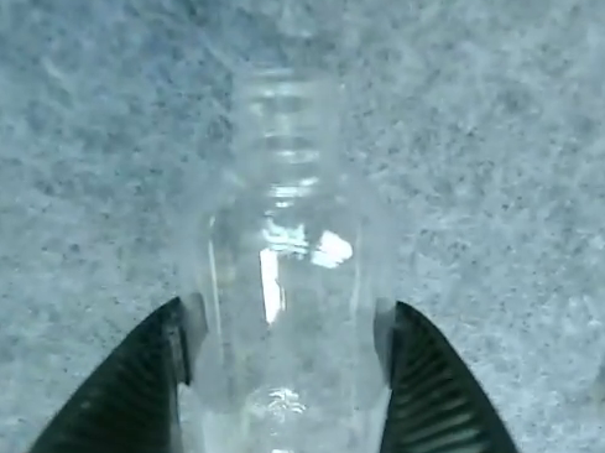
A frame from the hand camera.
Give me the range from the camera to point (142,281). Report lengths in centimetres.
15.0 centimetres from the camera.

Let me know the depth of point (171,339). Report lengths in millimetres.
That's 108 millimetres.

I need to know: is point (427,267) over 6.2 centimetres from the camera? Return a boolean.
true

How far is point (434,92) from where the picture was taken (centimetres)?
Point (434,92) sits about 13.5 centimetres away.

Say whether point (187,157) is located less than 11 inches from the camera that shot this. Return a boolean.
true

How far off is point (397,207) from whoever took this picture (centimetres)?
14.6 centimetres or so.

